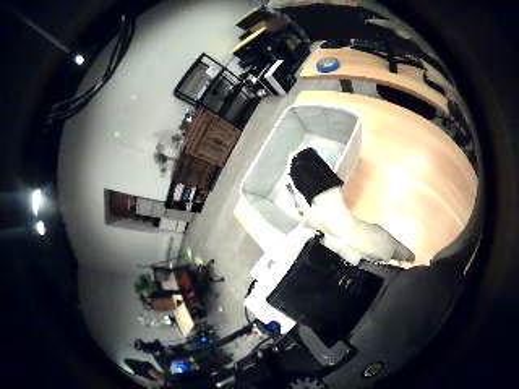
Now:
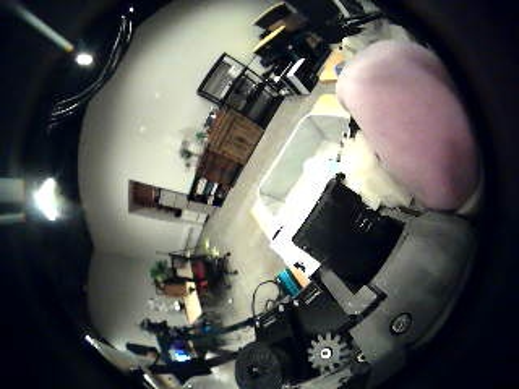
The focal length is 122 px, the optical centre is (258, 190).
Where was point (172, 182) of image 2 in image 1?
[148, 189]
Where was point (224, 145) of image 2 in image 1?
[201, 147]
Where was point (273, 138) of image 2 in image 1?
[250, 139]
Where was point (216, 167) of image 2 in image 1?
[193, 171]
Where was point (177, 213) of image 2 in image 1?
[155, 222]
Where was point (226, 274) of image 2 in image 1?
[212, 282]
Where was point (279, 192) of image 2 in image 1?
[264, 189]
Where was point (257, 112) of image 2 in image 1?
[233, 113]
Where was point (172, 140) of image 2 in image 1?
[147, 144]
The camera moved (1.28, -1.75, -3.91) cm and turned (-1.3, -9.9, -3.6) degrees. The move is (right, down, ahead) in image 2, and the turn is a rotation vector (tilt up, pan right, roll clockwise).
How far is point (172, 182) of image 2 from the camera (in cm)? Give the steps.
Same point in image 1: (148, 189)
Lens distortion: too large to triangulate
Depth ≈ 222.7 cm
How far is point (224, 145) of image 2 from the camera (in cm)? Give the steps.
Same point in image 1: (201, 147)
Lens distortion: too large to triangulate
Depth ≈ 208.2 cm
